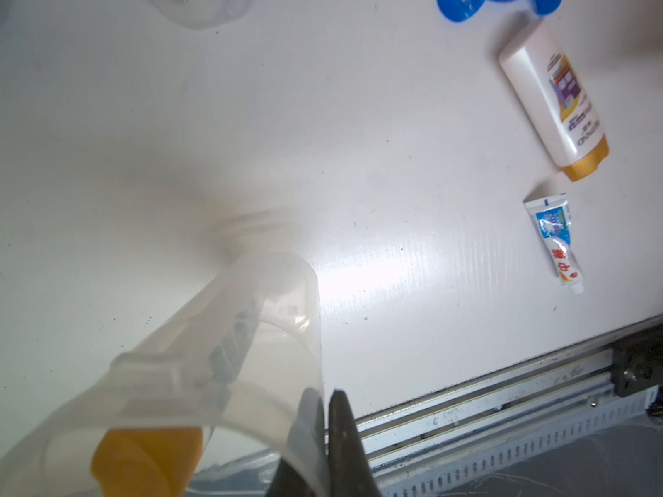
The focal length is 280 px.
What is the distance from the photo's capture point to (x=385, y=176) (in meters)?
0.22

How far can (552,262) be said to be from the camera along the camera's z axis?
27.4 cm

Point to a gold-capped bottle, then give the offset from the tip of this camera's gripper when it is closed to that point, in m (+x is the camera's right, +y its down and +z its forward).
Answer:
(560, 104), offset (0.174, -0.152, 0.118)

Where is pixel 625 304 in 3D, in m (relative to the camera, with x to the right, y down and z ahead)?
(0.316, 0.057, 0.307)

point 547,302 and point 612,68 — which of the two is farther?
point 547,302

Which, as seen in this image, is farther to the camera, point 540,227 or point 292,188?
point 540,227

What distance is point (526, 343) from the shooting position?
0.29 metres

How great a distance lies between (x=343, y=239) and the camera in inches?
8.93

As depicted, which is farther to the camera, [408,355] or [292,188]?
[408,355]

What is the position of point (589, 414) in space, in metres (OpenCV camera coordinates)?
(0.304, 0.184, 0.336)

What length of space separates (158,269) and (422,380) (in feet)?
0.85

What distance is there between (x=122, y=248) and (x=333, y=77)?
19.0cm

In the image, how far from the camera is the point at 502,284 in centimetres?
26.9

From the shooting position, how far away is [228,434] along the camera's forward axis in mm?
254

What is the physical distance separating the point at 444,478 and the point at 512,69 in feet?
1.26

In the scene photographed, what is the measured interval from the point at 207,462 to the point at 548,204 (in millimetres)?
376

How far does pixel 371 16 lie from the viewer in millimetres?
190

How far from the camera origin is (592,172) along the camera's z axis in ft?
0.84

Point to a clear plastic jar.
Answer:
(228, 335)
